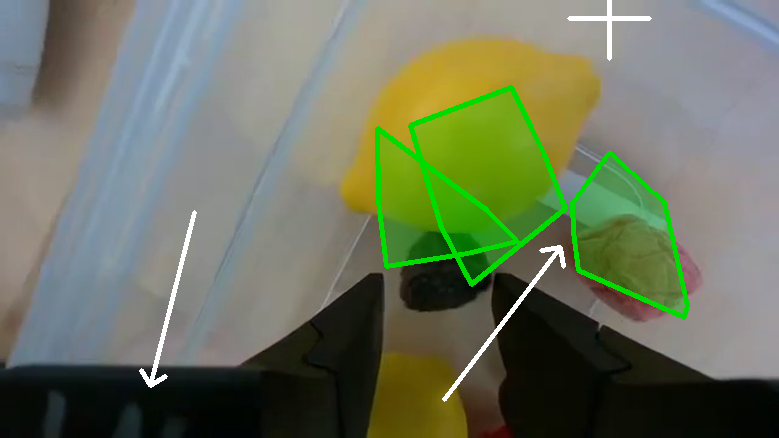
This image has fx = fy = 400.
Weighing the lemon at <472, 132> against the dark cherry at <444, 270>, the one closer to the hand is the dark cherry.
